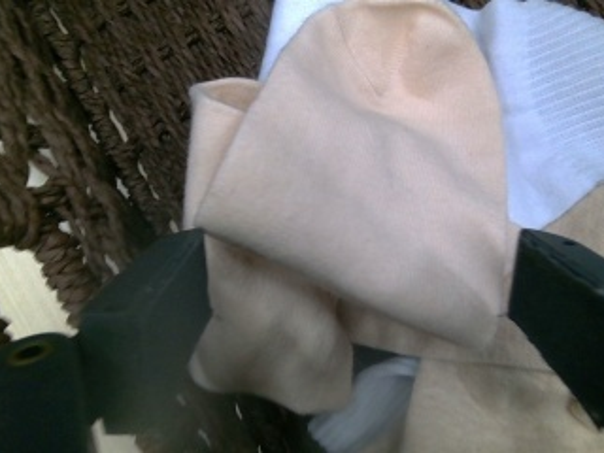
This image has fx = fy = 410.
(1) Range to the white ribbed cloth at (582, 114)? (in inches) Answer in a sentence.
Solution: Seen from the camera, the white ribbed cloth at (582, 114) lies at a depth of 5.2 inches.
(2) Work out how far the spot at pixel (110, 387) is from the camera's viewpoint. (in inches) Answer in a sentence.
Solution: Seen from the camera, the spot at pixel (110, 387) lies at a depth of 2.5 inches.
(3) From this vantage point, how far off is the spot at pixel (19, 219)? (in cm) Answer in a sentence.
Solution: Measured from the camera, the spot at pixel (19, 219) is 10.5 centimeters away.
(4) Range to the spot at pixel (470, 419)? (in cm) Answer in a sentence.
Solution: The spot at pixel (470, 419) lies at roughly 13.6 centimeters from the camera.
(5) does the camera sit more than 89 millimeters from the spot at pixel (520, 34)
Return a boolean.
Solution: true
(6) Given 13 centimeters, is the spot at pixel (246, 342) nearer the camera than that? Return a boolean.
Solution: true
